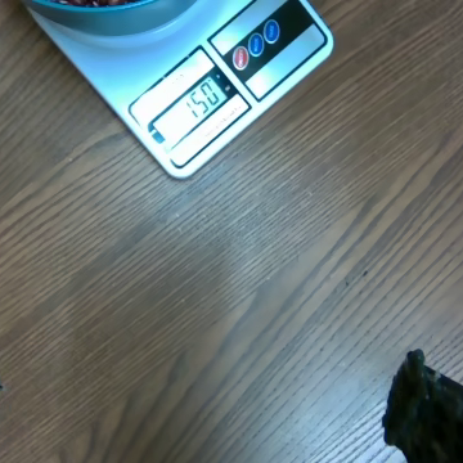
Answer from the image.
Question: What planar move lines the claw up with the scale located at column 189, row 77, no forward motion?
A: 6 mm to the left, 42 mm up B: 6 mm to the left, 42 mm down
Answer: A

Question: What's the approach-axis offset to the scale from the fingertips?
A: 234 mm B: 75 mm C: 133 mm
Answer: A

